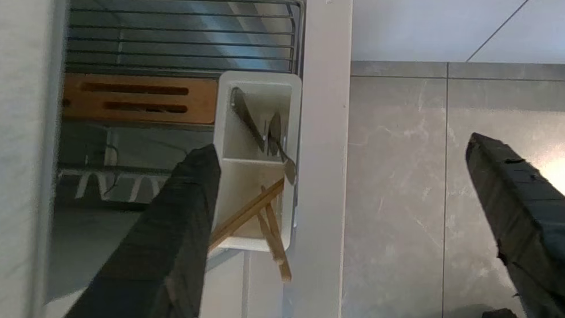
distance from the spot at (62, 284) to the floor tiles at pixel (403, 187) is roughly 753 millimetres
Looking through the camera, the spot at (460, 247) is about 815 millimetres away.
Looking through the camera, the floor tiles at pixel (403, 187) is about 840 millimetres away.
